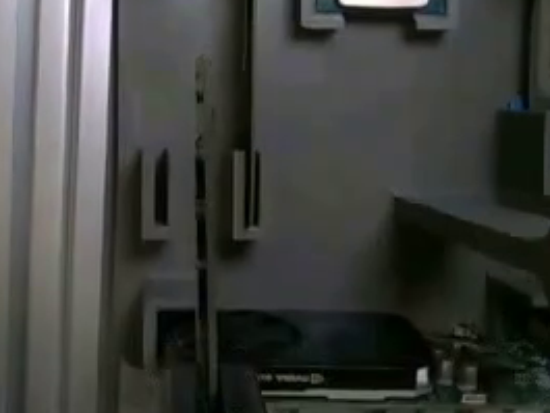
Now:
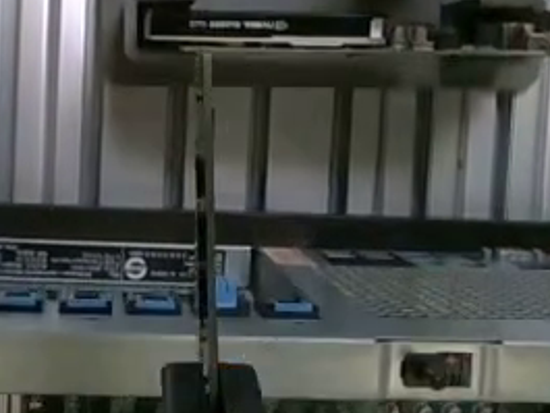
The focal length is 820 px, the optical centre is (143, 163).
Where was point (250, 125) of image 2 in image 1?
hidden
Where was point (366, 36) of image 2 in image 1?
[411, 388]
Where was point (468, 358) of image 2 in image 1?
out of view
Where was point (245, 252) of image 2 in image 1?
out of view
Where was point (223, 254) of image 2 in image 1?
out of view
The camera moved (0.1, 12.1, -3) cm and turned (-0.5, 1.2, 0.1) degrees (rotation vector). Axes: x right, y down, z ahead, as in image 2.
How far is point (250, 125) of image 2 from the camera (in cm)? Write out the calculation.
Same point in image 1: hidden, so can't triangulate
Depth by eye: about 38.9 cm
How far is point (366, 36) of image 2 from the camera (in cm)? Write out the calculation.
Same point in image 1: (411, 388)
Lens distortion: small
Corrected for the turn = (411, 388) rotated by (0.5, -1.2, -0.1) degrees = (392, 378)
Disparity in y = 378 - 36 = 342 px
Pixels from centre = 378 - 163 = 215 px
Depth = (focal length * move down - pixels from centre * move ahead) / disparity = (820 * 12.1 - 215 * (-3)) / 342 = (9922 - (-645)) / 342 = 10567 / 342 = 30.9 cm
